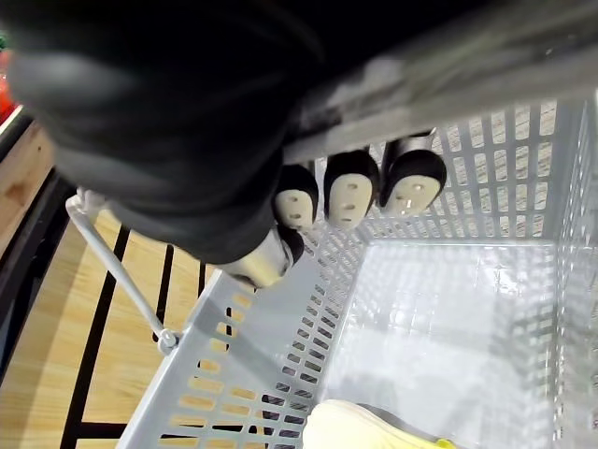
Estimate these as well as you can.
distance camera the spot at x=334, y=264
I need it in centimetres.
33.1
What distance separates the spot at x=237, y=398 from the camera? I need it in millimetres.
239
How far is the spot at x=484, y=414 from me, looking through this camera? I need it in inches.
9.5
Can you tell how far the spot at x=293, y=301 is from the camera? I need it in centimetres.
28.5
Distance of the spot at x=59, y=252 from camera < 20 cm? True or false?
False
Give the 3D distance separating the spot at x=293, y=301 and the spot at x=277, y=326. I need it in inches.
1.2
